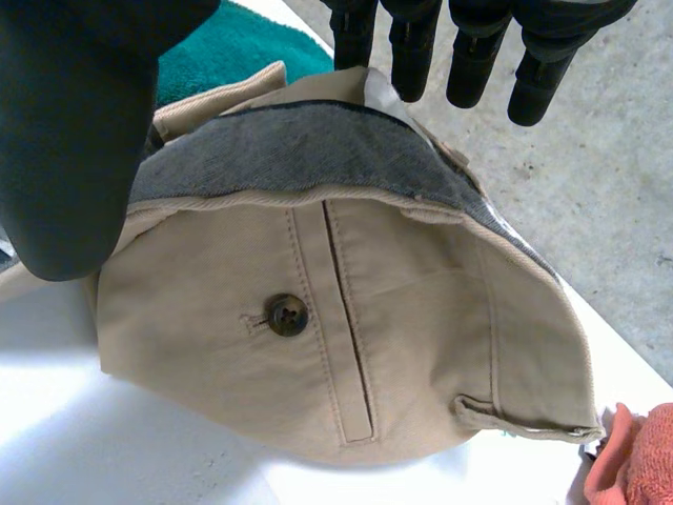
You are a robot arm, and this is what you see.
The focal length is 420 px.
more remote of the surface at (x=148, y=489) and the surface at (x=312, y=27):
The surface at (x=312, y=27).
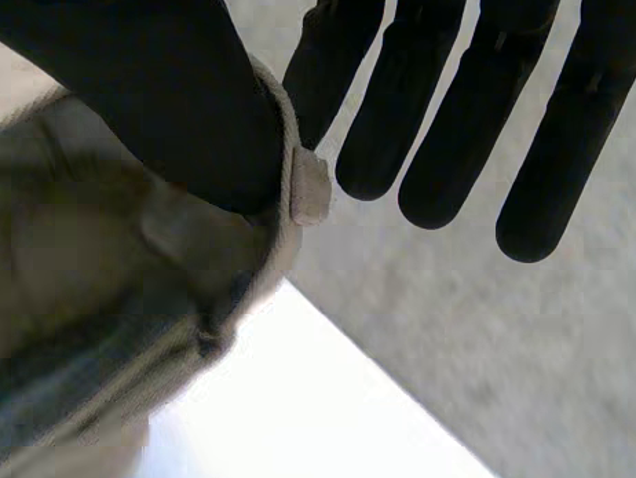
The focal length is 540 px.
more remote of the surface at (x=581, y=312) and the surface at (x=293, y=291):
The surface at (x=293, y=291).
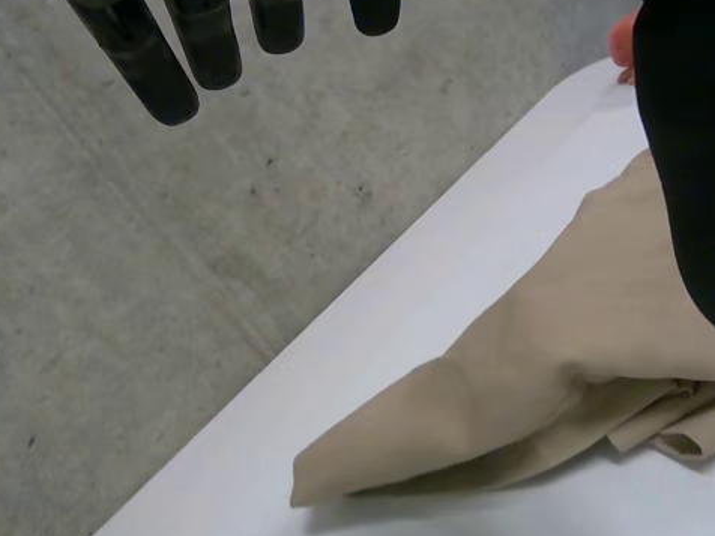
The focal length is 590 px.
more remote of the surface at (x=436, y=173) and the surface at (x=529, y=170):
The surface at (x=436, y=173).
